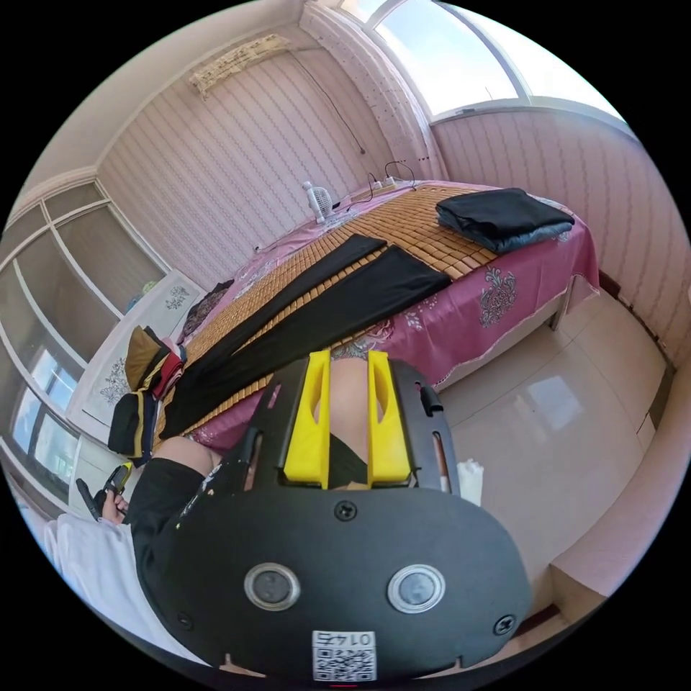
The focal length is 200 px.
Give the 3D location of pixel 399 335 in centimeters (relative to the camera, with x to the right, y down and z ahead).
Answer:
(10.2, -3.3, 39.0)

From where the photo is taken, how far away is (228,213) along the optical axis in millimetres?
1649

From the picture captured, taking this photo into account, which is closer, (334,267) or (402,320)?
(402,320)

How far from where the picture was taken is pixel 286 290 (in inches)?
29.00

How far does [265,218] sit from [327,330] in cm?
214.1

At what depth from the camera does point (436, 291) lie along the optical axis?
1.194 ft

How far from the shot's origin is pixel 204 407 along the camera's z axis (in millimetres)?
531

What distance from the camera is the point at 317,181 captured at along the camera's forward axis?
1665 mm

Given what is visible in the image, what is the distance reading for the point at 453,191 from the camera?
65.2 centimetres

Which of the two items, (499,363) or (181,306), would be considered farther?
(181,306)

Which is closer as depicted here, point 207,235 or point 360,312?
point 360,312

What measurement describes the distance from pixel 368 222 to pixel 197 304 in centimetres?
174.1

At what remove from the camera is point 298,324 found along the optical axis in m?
0.524

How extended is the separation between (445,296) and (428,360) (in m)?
0.147

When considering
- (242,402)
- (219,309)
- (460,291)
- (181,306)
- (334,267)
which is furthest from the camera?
(181,306)

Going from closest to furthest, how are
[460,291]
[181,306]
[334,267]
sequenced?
[460,291], [334,267], [181,306]

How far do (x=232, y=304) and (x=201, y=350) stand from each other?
0.358 metres

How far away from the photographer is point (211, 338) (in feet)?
3.007

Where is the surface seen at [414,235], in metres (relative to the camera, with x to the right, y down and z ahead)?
(0.202, -0.350, 0.529)

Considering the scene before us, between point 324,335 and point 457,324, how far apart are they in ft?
0.955

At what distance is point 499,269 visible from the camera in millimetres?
339

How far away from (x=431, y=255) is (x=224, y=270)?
247.2cm

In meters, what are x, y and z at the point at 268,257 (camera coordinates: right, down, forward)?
(-0.652, -0.782, 1.483)
